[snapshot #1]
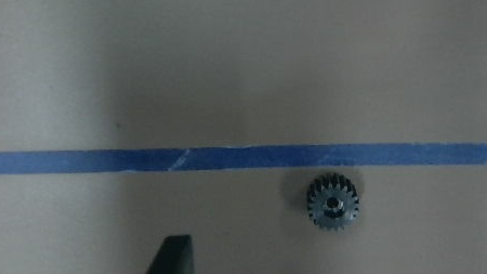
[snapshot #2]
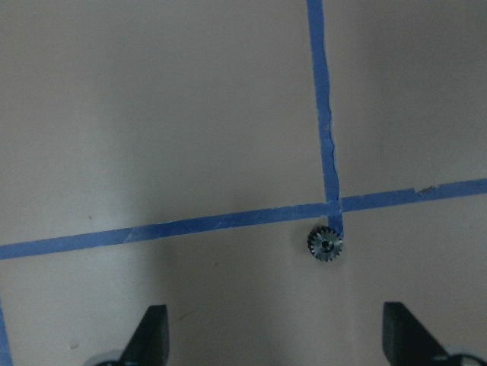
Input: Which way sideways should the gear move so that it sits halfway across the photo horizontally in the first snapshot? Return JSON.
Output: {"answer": "left"}
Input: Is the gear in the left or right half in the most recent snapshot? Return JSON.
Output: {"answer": "right"}
